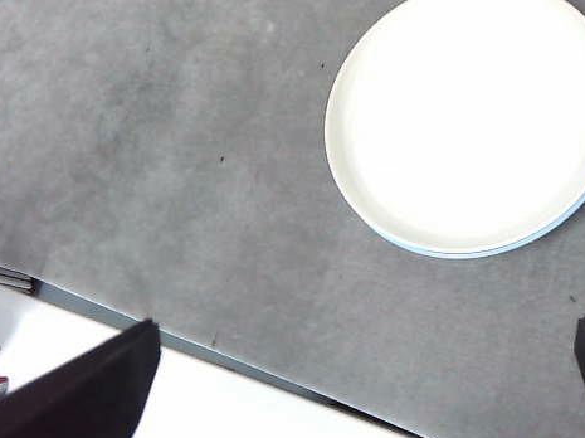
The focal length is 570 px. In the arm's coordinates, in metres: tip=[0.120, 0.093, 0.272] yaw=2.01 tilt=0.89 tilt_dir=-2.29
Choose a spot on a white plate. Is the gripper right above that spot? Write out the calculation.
White plate: pixel (473, 125)
Going straight down, the gripper lands at: (558, 413)
Gap right in the picture ≈ -0.032 m
Gap up in the picture ≈ 0.195 m
Picture right, in the arm's axes = (cos(yaw), sin(yaw)) = (cos(2.01), sin(2.01)) = (-0.425, 0.905)
Picture up, in the arm's axes = (-sin(yaw), cos(yaw)) = (-0.905, -0.425)
Move = gap right × picture right + gap up × picture up = -0.032 × (-0.425, 0.905) + 0.195 × (-0.905, -0.425) = (-0.163, -0.112) m
Target = tip + move = (0.120, 0.093) + (-0.163, -0.112) = (-0.043, -0.019) m
Distance to move = √((-0.163)² + (-0.112)²) = 0.198 m
Lined up (within 0.02 m)? 0.198 ≥ 0.02, so no
